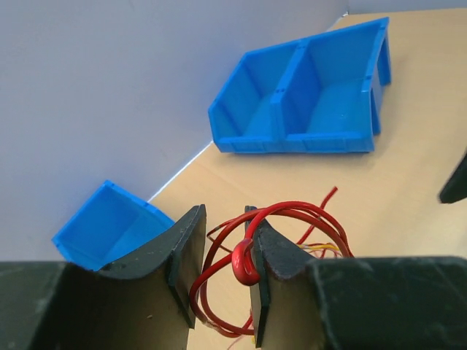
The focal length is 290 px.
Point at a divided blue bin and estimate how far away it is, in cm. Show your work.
Location: (305, 95)
Opposite edges: (220, 91), (387, 84)
Size in the image = sqrt((387 - 220)^2 + (91 - 84)^2) = 167 px
Physical size ≈ 32.8 cm
Distance = focal length * physical size / size in the image = 290 * 32.8 / 167 = 57.0 cm
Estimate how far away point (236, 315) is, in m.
0.40
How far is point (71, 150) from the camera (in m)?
0.53
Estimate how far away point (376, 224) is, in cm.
38.9
